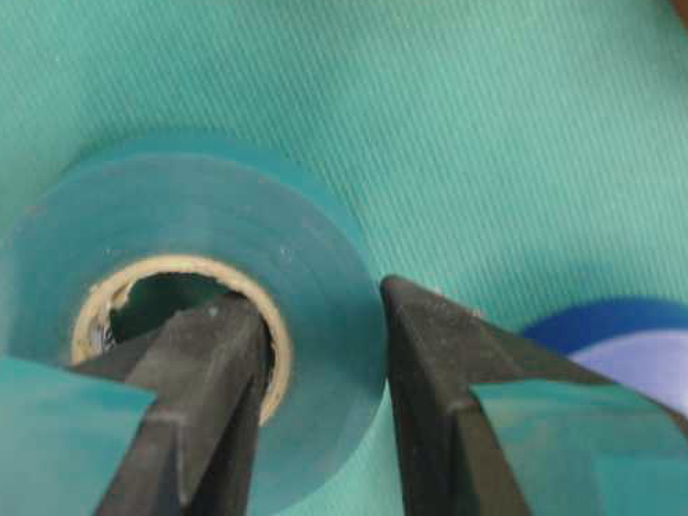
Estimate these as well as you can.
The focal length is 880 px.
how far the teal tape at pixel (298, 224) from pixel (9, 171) 58 millimeters
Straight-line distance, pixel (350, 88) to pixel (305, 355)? 50 millimeters
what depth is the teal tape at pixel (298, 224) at 144 millimeters
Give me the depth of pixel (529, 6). 163 millimeters
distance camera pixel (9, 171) 160 millimeters
